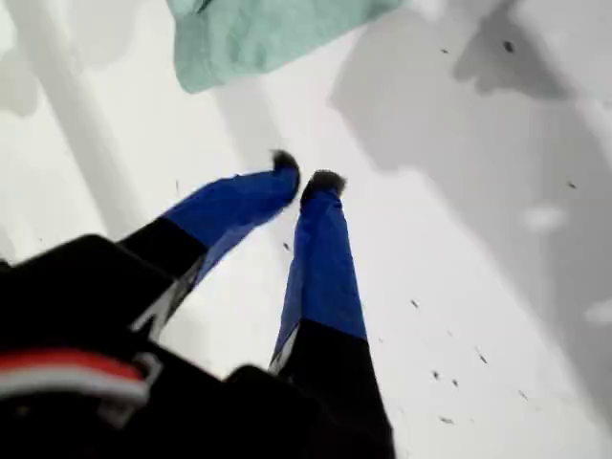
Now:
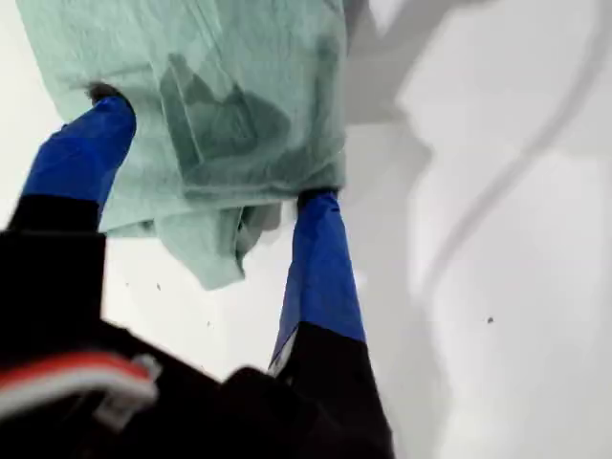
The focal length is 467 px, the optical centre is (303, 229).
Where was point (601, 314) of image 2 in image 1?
out of view
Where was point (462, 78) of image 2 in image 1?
out of view
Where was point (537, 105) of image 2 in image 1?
out of view
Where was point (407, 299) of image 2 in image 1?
out of view
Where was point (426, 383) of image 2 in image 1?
out of view
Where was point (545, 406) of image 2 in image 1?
out of view
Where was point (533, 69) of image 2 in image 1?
out of view
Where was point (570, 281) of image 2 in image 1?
out of view
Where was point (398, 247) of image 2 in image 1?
out of view
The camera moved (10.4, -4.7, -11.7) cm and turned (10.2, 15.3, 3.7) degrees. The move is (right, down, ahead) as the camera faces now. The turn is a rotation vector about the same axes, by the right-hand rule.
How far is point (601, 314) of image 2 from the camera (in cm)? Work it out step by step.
In image 1: out of view, so can't triangulate
Depth by eye ≈ 23.5 cm
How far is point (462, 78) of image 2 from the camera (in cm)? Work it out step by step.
In image 1: out of view, so can't triangulate
Depth by eye ≈ 22.1 cm
